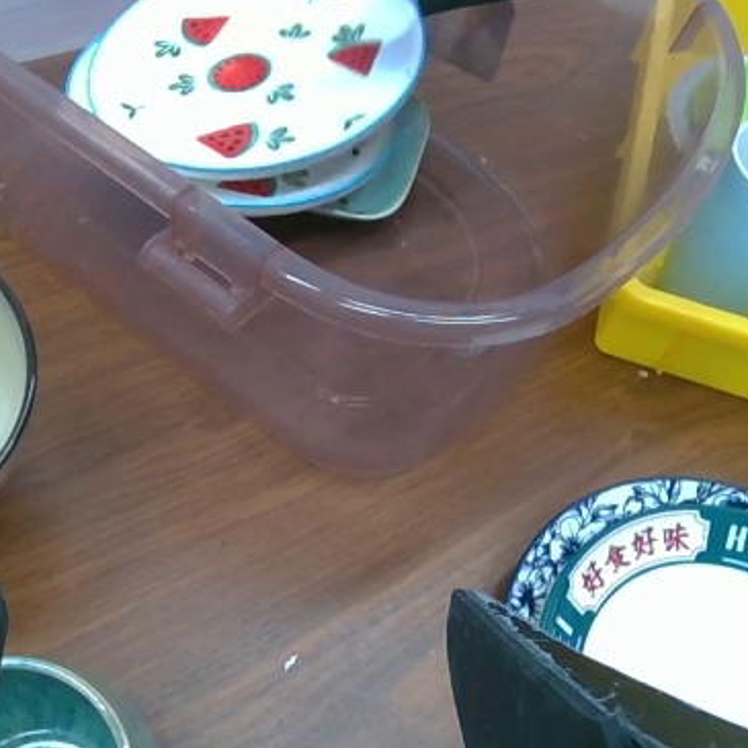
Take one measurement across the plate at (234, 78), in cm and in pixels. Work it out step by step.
Real size ≈ 19.7 cm
Opposite edges: (89, 77), (417, 77)
Apparent size = 417 - 89 = 328 px
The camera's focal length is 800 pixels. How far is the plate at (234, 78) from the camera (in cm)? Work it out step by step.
Depth = focal length × real size / apparent size = 800 × 19.7 / 328 = 48.0 cm
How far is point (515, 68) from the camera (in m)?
0.509
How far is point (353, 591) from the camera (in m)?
0.389
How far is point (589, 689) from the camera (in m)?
0.096
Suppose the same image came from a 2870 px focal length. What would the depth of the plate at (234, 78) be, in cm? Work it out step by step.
Depth = focal length × real size / apparent size = 2870 × 19.7 / 328 = 172.4 cm
